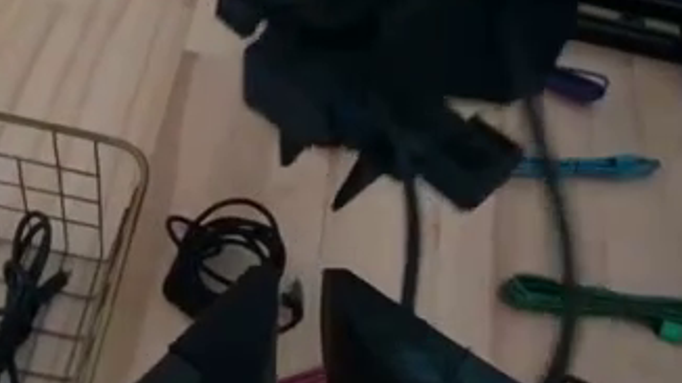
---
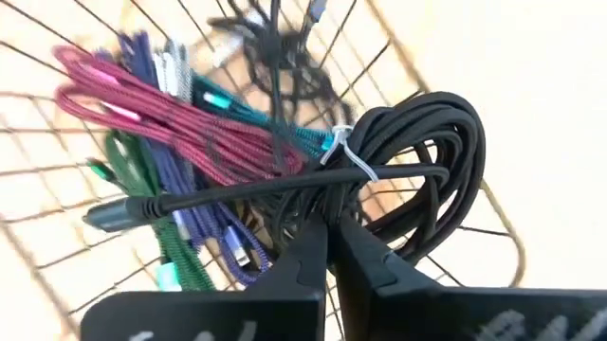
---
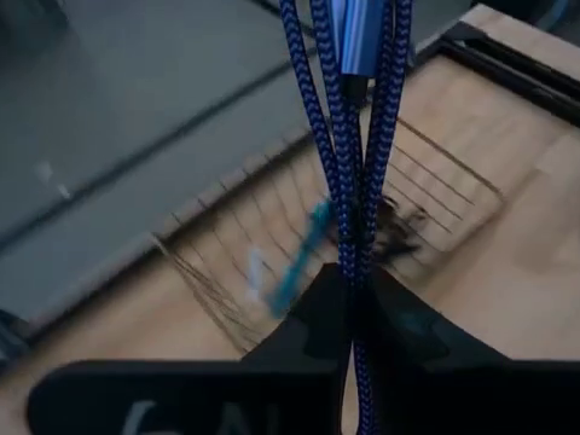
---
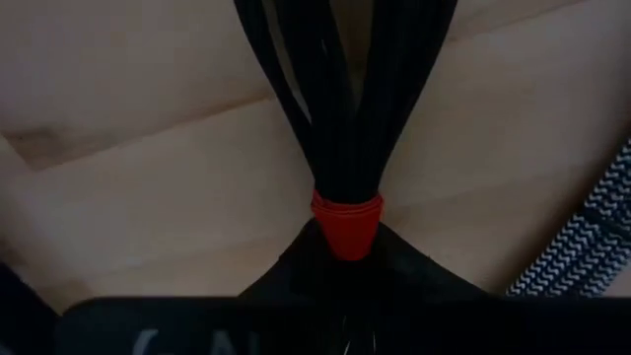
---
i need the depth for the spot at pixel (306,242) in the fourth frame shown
About 8.4 centimetres.
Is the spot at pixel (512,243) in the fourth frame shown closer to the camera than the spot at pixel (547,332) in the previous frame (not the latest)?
Yep.
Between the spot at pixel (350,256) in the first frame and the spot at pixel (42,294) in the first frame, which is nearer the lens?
The spot at pixel (42,294) in the first frame.
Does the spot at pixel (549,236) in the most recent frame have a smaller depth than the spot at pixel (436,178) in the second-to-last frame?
Yep.
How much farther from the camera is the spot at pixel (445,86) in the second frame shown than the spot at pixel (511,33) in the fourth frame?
20.1 centimetres.
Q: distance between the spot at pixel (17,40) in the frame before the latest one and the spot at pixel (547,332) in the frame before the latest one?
About 279.8 centimetres.
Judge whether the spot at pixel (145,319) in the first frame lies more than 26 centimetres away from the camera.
Yep.
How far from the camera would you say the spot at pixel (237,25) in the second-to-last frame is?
About 226.0 centimetres.
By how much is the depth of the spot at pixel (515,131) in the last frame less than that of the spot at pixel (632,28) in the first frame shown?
62.0 centimetres.
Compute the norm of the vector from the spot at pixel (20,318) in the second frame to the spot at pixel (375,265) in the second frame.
About 36.3 centimetres.
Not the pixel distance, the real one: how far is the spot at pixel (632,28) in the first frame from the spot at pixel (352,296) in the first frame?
About 68.7 centimetres.
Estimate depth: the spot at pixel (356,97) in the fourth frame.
About 8.0 centimetres.
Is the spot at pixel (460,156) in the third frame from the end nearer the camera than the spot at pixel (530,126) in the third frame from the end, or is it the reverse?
The spot at pixel (460,156) in the third frame from the end.
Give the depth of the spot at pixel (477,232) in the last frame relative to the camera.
About 9.3 centimetres.
